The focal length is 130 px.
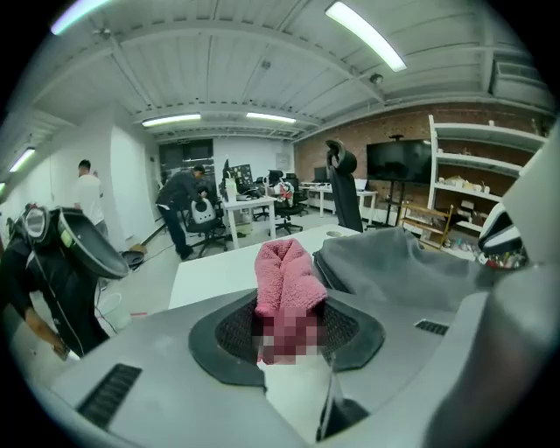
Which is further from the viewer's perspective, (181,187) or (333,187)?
(181,187)

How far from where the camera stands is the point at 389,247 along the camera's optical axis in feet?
0.65

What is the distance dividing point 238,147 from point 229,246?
3748 mm

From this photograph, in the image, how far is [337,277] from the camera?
0.13 metres

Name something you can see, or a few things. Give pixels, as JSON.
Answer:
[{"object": "backpack", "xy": [411, 262]}, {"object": "folded cloth", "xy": [286, 278]}]

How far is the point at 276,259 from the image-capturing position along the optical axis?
113 mm

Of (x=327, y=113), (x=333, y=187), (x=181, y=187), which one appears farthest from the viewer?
(x=327, y=113)

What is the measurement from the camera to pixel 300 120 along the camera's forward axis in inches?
123.55

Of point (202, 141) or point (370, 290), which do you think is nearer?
point (370, 290)

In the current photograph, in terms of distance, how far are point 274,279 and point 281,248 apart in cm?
3.0

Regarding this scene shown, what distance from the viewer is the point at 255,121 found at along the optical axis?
328.0 centimetres

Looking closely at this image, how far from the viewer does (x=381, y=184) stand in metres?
2.39

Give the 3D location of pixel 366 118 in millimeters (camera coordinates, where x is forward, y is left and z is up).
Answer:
(2278, -1914, 2449)

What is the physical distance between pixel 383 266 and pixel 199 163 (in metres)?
5.09

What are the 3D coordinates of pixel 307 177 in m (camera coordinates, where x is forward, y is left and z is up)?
(4.604, -0.873, 1.703)

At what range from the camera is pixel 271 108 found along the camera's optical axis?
2709 mm

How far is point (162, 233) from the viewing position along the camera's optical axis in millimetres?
2676

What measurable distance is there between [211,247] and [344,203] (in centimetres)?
212.3
